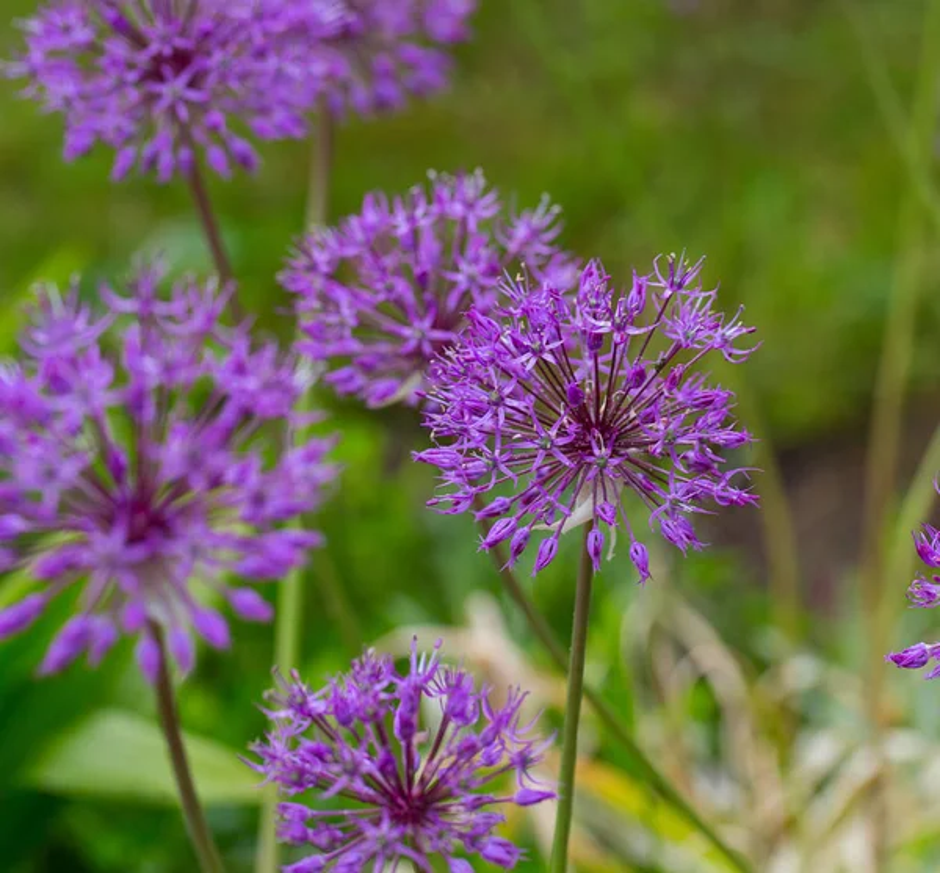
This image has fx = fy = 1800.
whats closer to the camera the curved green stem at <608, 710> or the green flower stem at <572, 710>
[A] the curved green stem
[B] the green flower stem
[B] the green flower stem
